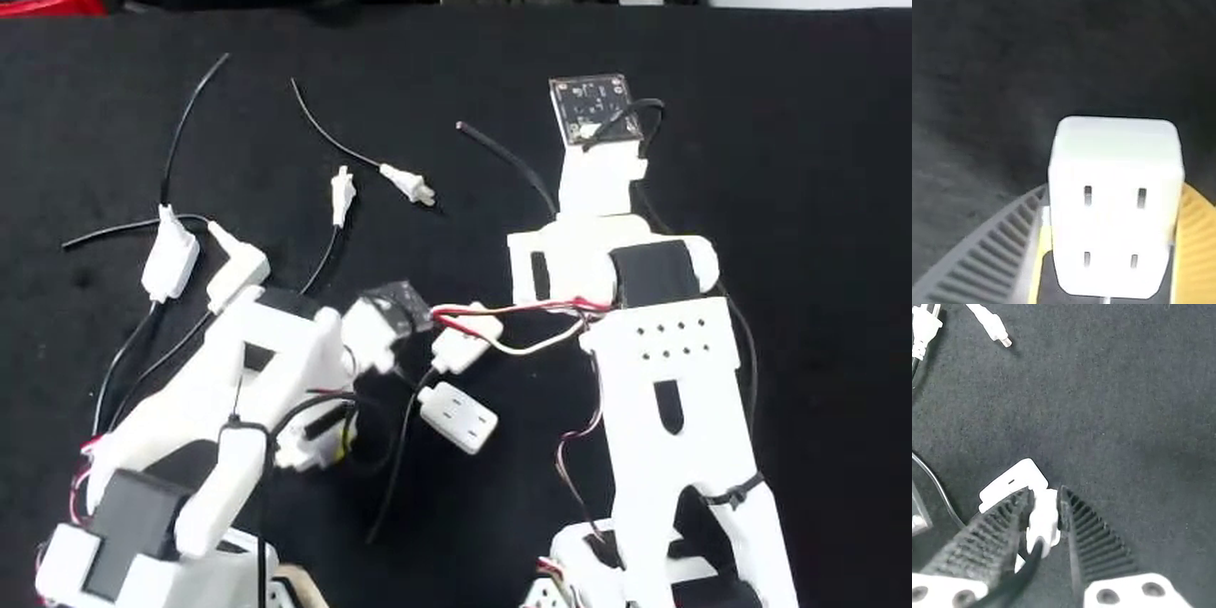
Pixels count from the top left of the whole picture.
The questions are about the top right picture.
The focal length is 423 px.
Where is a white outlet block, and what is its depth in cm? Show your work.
Location: (1114, 206)
Edge pixels: (1050, 204), (1178, 210)
Apparent size = sqrt((1178 - 1050)^2 + (210 - 204)^2) = 128 px
True size: about 3.2 cm
Depth = focal length * true size / apparent size = 423 * 3.2 / 128 = 10.6 cm
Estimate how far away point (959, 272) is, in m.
0.090
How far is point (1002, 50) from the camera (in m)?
0.101
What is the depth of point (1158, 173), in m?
0.098
